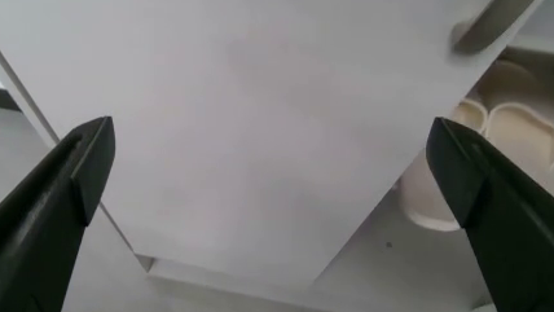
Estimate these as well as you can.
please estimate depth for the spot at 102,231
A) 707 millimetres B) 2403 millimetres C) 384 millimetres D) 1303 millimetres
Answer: A
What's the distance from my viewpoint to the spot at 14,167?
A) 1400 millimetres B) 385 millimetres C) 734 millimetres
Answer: C
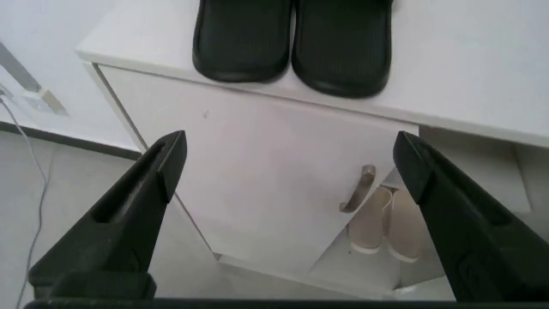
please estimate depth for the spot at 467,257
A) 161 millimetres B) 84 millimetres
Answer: B
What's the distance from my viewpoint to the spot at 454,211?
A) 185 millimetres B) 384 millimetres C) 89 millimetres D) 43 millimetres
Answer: C
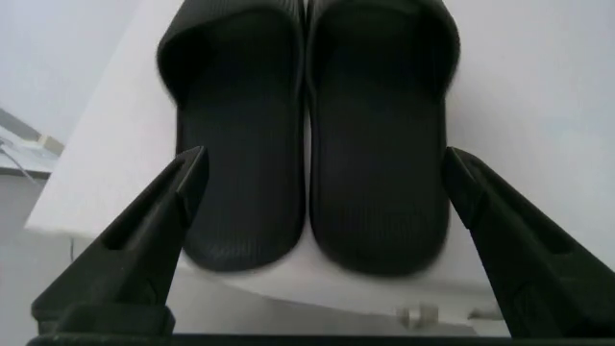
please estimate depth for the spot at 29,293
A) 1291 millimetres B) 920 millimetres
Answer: B
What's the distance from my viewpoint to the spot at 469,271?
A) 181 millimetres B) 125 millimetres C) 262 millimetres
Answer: A
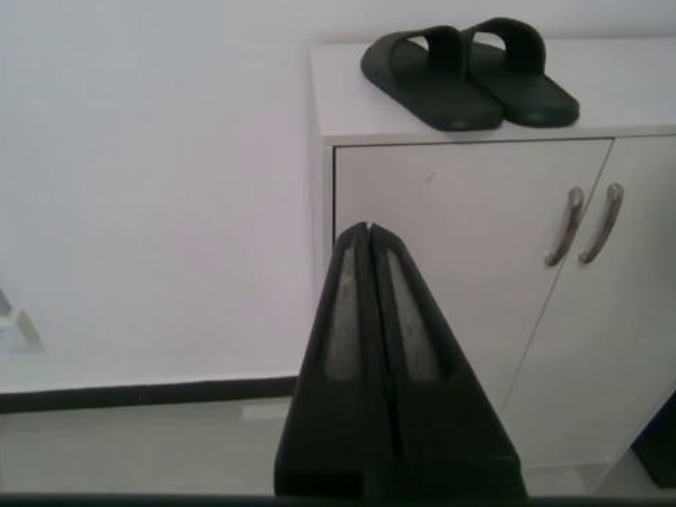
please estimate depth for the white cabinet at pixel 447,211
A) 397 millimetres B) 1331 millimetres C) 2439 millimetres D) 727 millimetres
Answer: A
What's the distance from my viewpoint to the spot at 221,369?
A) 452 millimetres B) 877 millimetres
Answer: B
